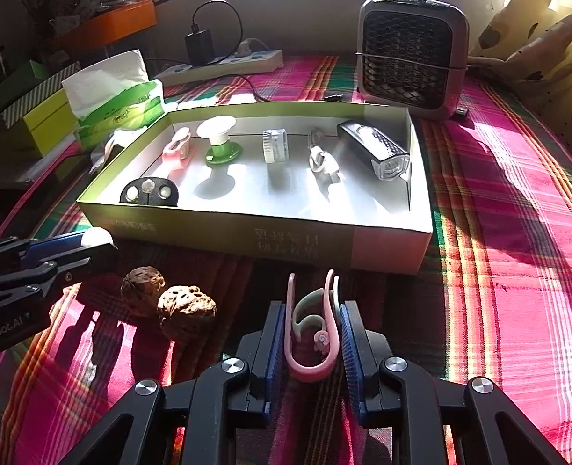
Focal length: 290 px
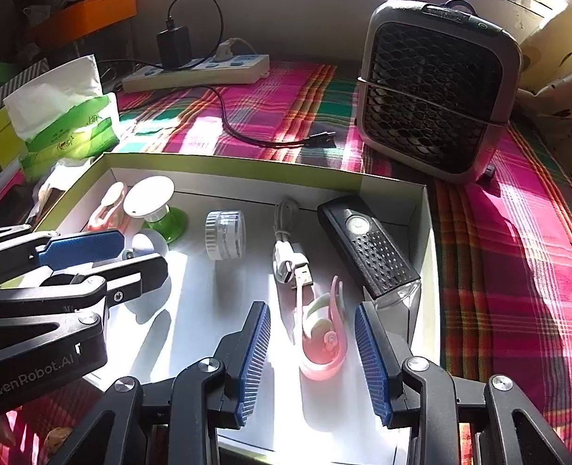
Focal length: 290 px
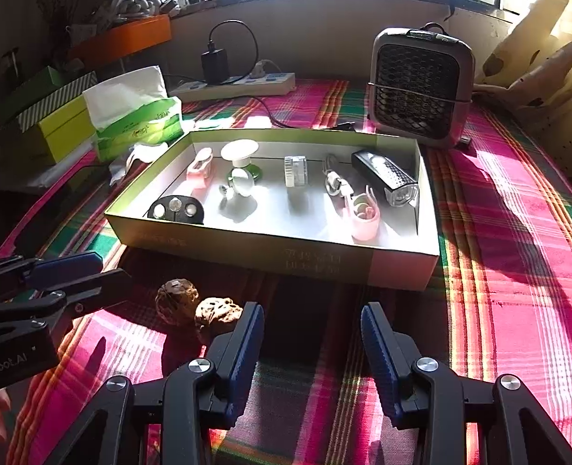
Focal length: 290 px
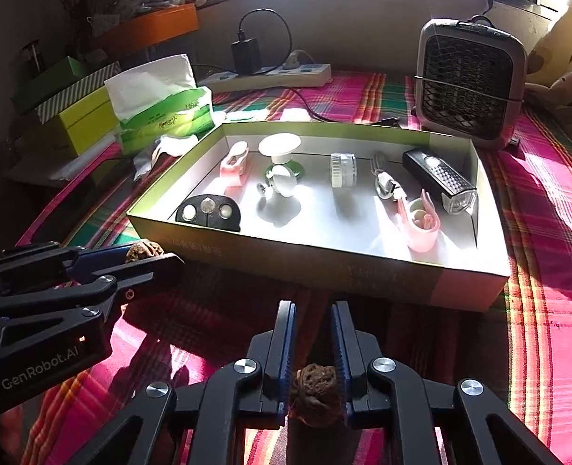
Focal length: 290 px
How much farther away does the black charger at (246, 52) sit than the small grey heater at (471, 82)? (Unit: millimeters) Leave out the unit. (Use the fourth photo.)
243
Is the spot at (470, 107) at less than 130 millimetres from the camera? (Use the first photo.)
no
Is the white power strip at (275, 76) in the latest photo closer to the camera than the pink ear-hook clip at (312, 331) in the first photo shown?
no
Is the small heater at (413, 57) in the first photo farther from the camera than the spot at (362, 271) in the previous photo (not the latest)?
yes
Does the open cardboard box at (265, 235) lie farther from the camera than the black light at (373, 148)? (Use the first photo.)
no
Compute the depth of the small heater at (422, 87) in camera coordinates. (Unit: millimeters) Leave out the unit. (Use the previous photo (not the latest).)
253
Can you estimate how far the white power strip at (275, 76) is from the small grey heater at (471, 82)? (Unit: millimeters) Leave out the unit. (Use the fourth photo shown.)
332
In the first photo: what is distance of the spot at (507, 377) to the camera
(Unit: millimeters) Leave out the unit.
98
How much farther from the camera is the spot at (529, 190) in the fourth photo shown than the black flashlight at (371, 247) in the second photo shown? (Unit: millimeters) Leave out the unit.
59
